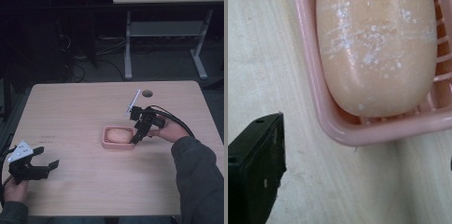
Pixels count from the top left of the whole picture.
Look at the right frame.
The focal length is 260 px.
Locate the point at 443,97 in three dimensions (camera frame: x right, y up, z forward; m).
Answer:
(0.055, 0.008, 0.140)

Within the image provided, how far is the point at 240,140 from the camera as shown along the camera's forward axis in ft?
0.252

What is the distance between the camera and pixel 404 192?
15.8cm

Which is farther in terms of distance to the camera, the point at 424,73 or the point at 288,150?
the point at 288,150

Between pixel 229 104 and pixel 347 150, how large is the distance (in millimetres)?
84

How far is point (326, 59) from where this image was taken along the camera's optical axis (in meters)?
0.129

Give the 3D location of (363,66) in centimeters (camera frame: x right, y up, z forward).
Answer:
(1.1, 2.1, 12.0)

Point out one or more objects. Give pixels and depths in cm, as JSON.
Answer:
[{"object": "soap", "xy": [377, 32], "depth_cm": 11.9}]

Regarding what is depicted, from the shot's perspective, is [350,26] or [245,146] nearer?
[245,146]

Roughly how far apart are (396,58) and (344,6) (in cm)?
3.5

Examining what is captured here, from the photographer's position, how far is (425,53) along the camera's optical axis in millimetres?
120

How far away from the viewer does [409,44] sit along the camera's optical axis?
0.118m

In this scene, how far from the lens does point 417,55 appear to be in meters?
0.118

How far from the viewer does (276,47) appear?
0.171m

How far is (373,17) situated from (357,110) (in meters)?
0.044

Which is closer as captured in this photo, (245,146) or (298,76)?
(245,146)

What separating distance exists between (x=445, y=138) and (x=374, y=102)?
0.204 feet

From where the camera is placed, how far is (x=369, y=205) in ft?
0.526
